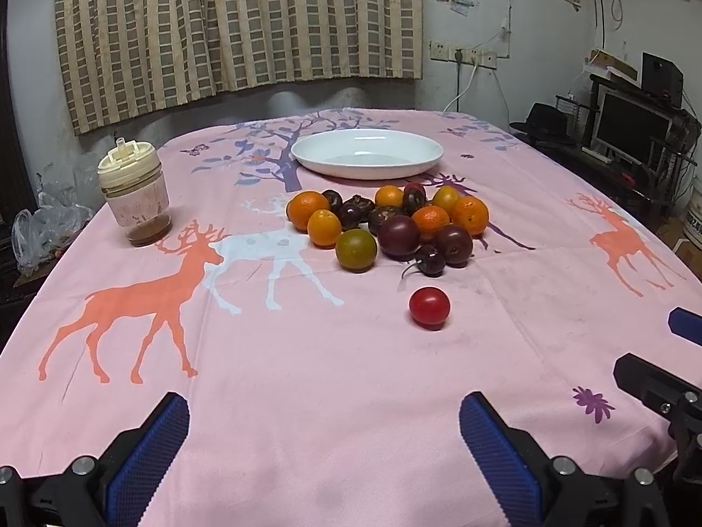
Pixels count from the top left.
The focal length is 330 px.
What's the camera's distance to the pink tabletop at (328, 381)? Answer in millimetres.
216 mm

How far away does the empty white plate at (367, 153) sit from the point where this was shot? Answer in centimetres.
55.8 cm

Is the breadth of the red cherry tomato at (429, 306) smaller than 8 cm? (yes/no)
Yes

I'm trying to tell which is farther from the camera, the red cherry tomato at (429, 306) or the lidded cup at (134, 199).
The lidded cup

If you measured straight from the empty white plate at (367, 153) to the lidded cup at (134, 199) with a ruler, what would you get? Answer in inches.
16.0 in

